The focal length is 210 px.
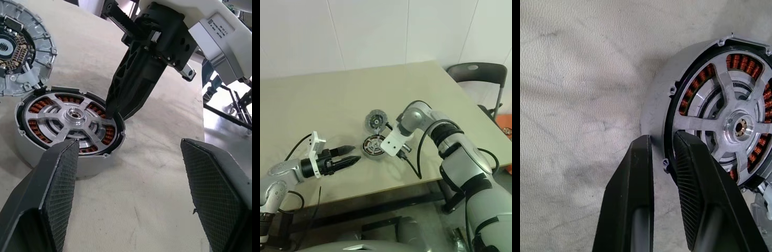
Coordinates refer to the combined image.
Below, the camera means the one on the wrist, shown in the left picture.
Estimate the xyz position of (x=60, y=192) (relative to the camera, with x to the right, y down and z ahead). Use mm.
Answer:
(-22, 23, 70)

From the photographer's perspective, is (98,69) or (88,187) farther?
(98,69)

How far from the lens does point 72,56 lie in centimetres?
32.8

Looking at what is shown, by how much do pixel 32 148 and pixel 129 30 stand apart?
119 millimetres

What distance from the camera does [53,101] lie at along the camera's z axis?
179mm

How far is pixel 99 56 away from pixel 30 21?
0.216m

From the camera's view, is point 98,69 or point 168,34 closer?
point 168,34

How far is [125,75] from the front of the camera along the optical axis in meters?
0.180

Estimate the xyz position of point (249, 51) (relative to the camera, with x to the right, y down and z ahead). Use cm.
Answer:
(7.4, -4.5, 12.9)

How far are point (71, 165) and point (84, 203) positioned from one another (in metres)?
0.082

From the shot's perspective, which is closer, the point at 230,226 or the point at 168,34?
the point at 230,226

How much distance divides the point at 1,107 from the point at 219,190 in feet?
0.609

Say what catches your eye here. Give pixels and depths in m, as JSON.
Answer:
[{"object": "spoked rotor", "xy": [71, 118], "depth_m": 0.169}, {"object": "motor housing", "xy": [31, 155], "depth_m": 0.149}]

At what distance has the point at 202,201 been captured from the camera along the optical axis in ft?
0.272

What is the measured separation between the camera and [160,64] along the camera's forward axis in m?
0.187

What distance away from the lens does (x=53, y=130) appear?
0.531 feet

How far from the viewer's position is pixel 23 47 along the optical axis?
6.39 inches

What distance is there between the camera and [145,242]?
0.487 feet
